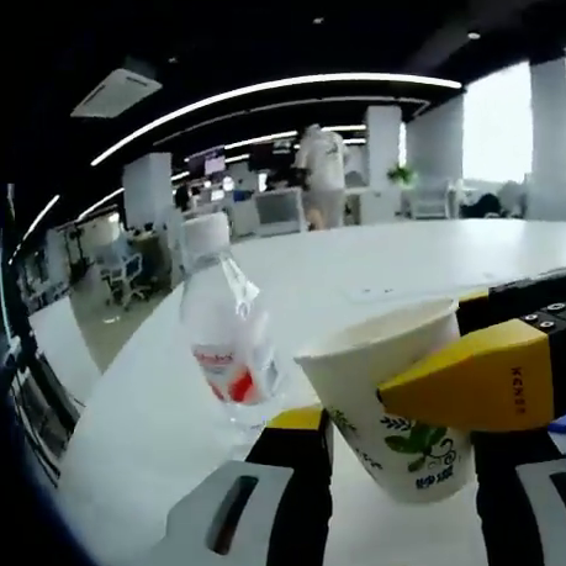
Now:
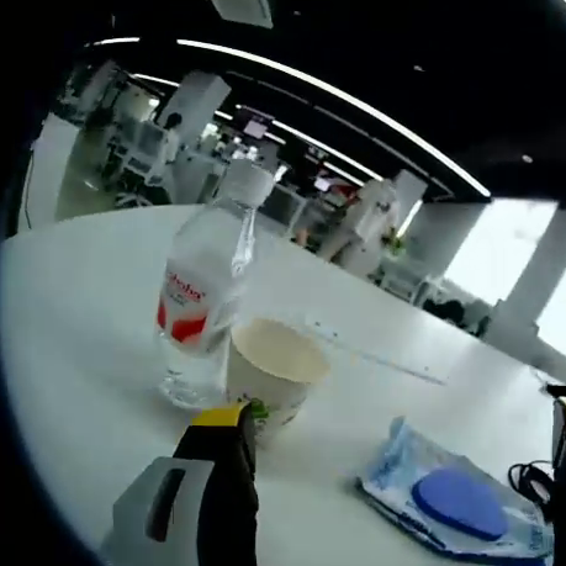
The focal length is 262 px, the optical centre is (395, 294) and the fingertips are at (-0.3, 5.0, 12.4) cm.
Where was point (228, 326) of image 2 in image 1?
[272, 361]
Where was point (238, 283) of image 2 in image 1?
[255, 320]
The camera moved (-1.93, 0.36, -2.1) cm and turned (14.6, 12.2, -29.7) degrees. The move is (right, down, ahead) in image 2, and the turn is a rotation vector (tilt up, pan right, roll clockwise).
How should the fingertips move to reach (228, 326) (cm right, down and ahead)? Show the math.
Same point in image 1: (272, 361)
Lens distortion: too large to triangulate
Estimated depth ≈ 14.5 cm
Right of the camera ≈ -10.9 cm
Down from the camera ≈ 2.1 cm
From the fingertips = (right, down, depth) - fingertips = (-10.9, 2.1, 14.5) - (-0.3, 5.0, 12.4) = (-10.6, -2.9, 2.1) cm
Between the fingers? no
